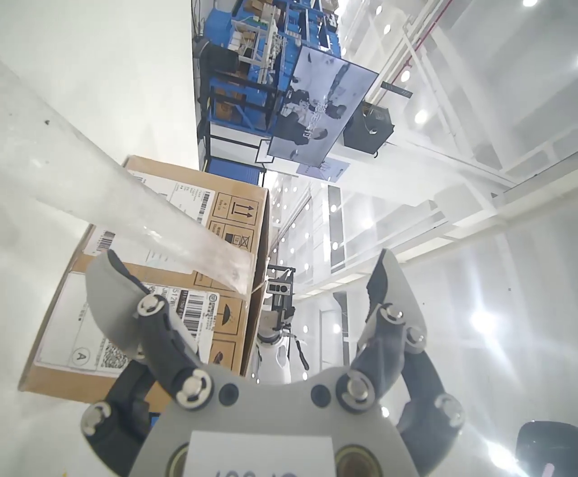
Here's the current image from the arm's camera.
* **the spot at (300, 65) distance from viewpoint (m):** 1.97
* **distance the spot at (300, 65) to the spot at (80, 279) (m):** 2.51
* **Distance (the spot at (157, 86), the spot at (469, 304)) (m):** 5.20
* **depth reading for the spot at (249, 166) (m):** 3.98
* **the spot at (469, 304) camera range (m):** 3.73
